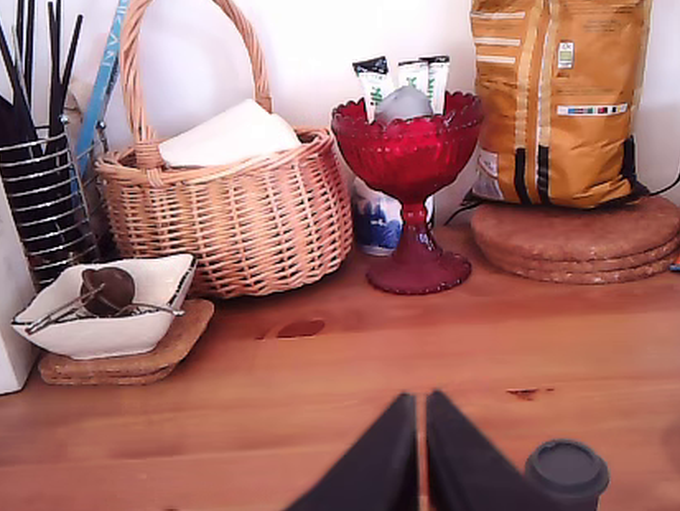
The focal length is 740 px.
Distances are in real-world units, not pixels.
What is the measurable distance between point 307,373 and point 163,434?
10.1 centimetres

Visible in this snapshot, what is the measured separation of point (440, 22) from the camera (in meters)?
0.702

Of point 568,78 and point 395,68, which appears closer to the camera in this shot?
point 568,78

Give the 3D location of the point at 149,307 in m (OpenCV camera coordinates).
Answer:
(-0.125, 0.034, 0.501)

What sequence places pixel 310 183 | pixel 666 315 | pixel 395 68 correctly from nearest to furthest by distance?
pixel 666 315
pixel 310 183
pixel 395 68

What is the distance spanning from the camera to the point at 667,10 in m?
0.675

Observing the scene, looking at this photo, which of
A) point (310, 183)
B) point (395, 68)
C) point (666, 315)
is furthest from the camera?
point (395, 68)

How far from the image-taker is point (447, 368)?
500mm

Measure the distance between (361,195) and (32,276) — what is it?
11.16 inches

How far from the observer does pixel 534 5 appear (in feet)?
1.998

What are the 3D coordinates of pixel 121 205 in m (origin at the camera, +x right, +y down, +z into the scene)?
(-0.179, -0.041, 0.625)

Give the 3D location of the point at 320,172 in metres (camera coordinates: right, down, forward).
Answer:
(-0.016, -0.069, 0.619)

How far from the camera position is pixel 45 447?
0.477 metres

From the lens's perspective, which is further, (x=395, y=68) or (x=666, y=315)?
(x=395, y=68)

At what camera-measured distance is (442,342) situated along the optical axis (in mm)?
535

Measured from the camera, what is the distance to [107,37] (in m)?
0.737

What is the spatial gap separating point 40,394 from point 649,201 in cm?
52.7

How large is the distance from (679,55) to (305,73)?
1.180ft

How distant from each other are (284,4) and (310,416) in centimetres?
41.9

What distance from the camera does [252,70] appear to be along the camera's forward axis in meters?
0.711

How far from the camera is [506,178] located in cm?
67.7

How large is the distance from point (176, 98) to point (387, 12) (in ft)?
0.753

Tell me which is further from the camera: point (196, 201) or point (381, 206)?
point (381, 206)
